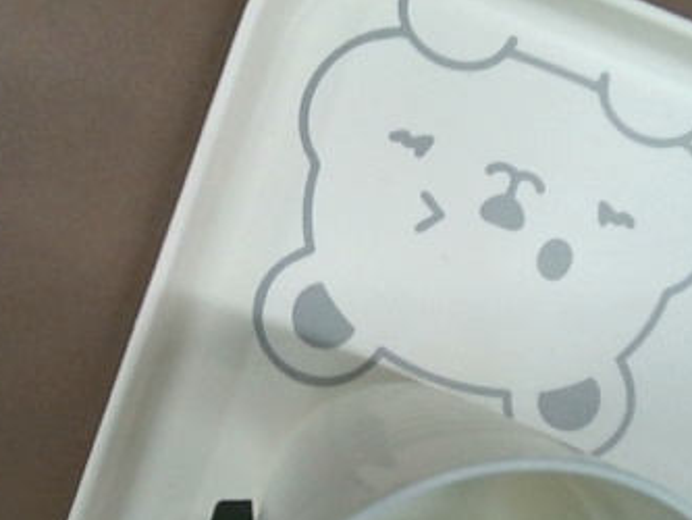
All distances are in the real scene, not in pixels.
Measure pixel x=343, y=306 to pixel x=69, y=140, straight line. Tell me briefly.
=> Going straight from pixel x=343, y=306 to pixel x=69, y=140 covers 2.8 inches.
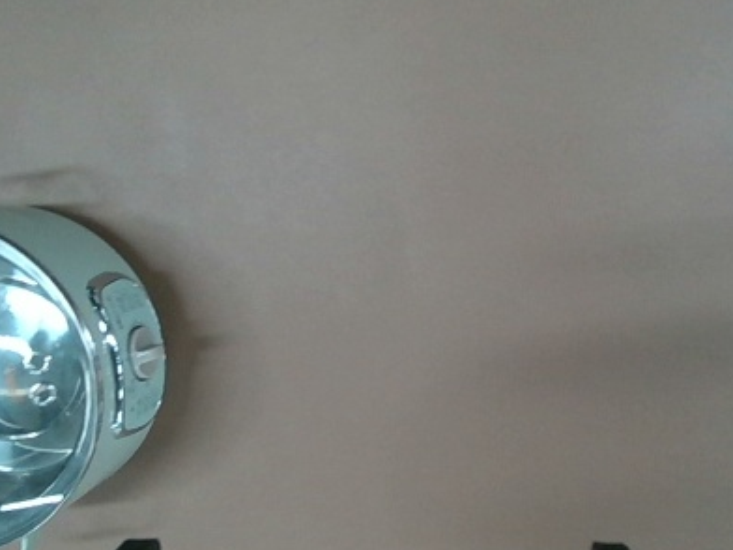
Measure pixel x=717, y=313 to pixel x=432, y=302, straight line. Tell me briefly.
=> Going straight from pixel x=717, y=313 to pixel x=432, y=302 covers 9.5 inches.
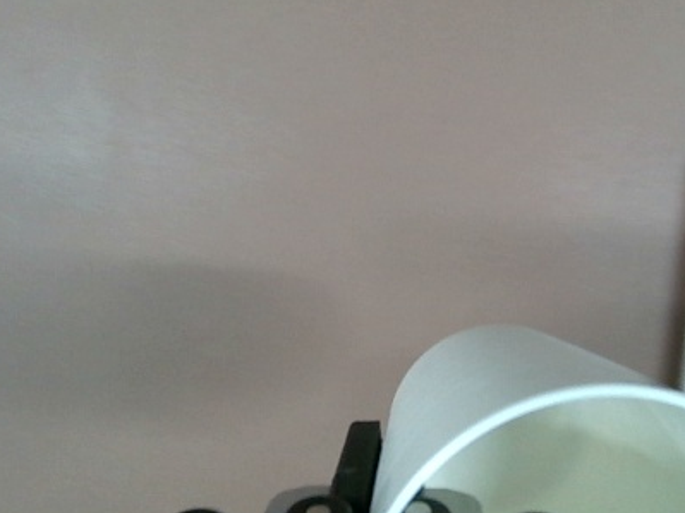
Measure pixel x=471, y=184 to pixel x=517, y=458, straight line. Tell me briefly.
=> Going straight from pixel x=471, y=184 to pixel x=517, y=458 covers 6.6 inches.
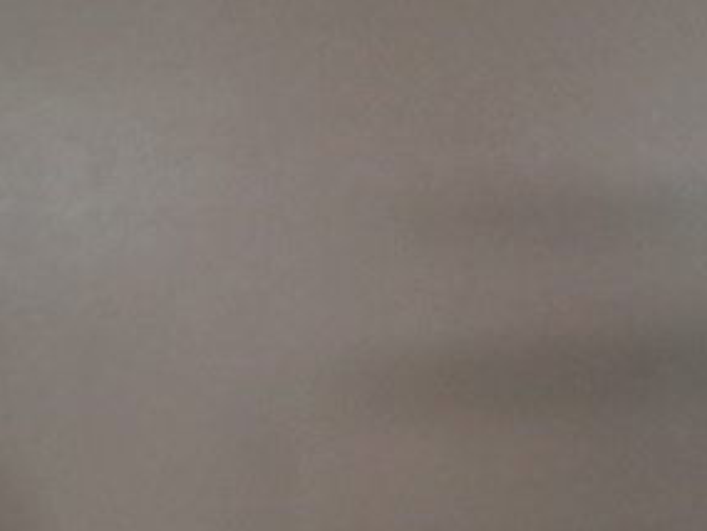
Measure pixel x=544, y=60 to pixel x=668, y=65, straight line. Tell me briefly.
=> Going straight from pixel x=544, y=60 to pixel x=668, y=65 covers 2.7 inches.
